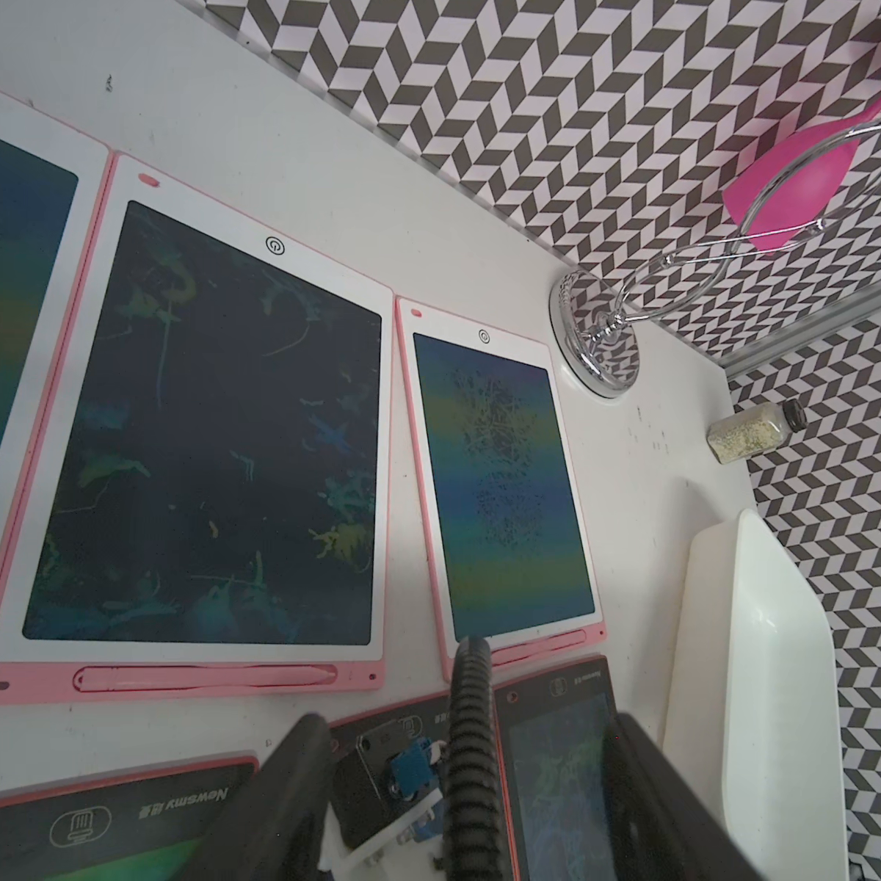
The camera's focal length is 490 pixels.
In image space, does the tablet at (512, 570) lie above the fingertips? Yes.
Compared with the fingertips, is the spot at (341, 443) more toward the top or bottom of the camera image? The spot at (341, 443) is closer to the top edge than the fingertips.
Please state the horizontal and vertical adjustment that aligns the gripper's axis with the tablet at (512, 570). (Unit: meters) Shift 0.065 meters to the right and 0.171 meters down.
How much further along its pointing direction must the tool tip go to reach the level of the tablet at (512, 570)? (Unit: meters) About 0.268 meters along the axis.
